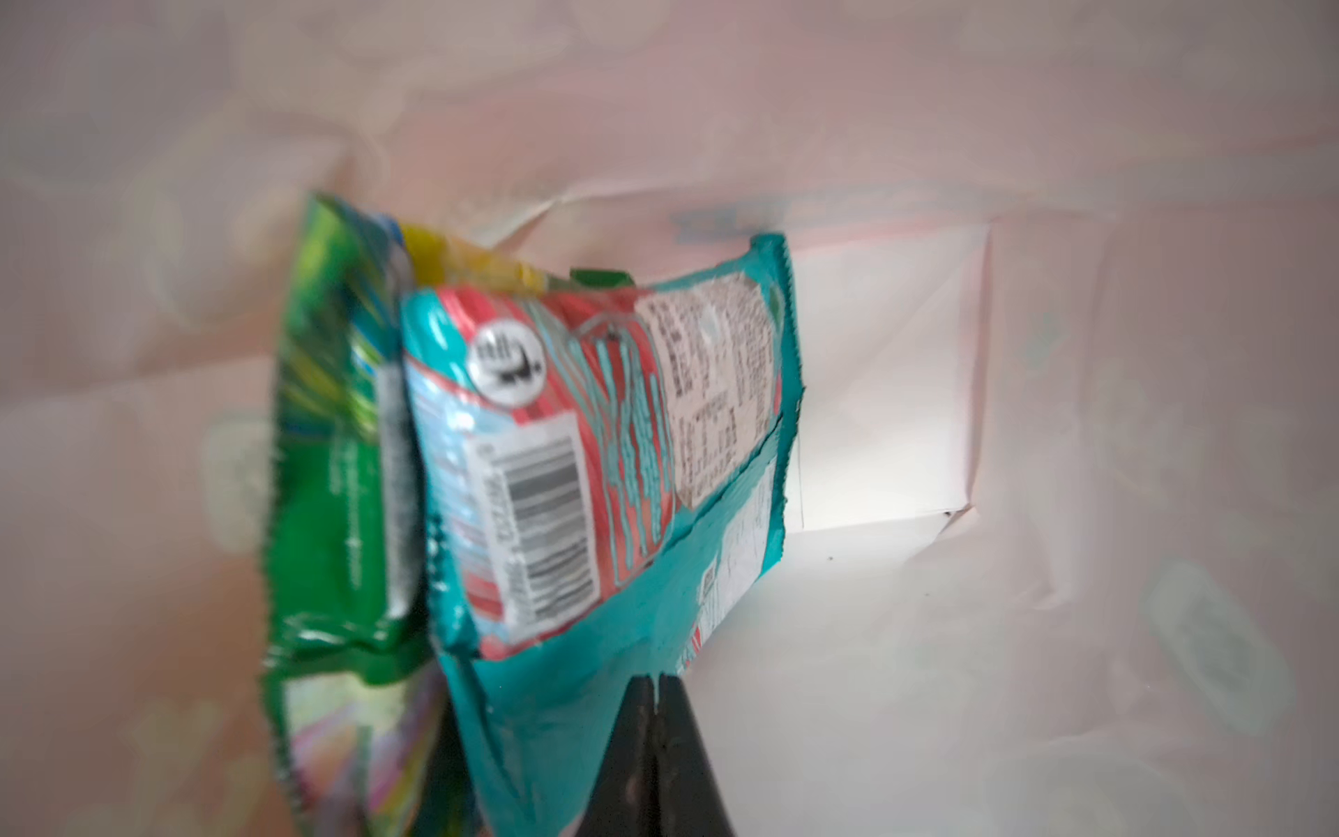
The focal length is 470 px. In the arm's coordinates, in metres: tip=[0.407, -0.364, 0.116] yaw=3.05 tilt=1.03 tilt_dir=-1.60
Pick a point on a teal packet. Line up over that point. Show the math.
Teal packet: at (607, 411)
Spot straight below the gripper: (691, 722)
Error right in the image ≈ -0.006 m
Error up in the image ≈ 0.041 m
Image right, in the arm's axes = (cos(yaw), sin(yaw)) = (cos(3.05), sin(3.05)) = (-0.996, 0.091)
Image up, in the arm's axes = (-sin(yaw), cos(yaw)) = (-0.091, -0.996)
Move = error right · image right + error up · image up = -0.006 · (-0.996, 0.091) + 0.041 · (-0.091, -0.996) = (0.002, -0.041) m
Goal = tip + move = (0.407, -0.364) + (0.002, -0.041) = (0.409, -0.405) m
Distance to move = √(0.002² + (-0.041)²) = 0.041 m
Lined up before the move (within 0.02 m)? 0.041 ≥ 0.02, so no
